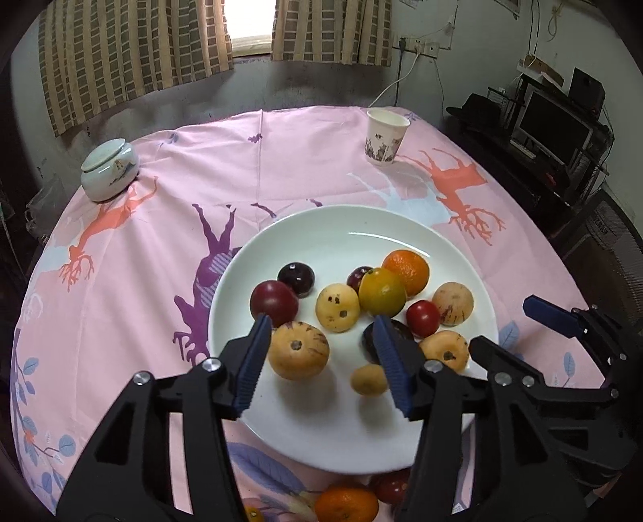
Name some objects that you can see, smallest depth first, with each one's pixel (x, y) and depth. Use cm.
small brown fruit: [369, 380]; 15.2 cm
white plate: [320, 422]; 15.8 cm
small brown fruit: [297, 350]; 16.6 cm
red cherry tomato: [275, 298]; 18.8 cm
red cherry tomato: [423, 317]; 19.3 cm
white paper cup: [386, 129]; 33.6 cm

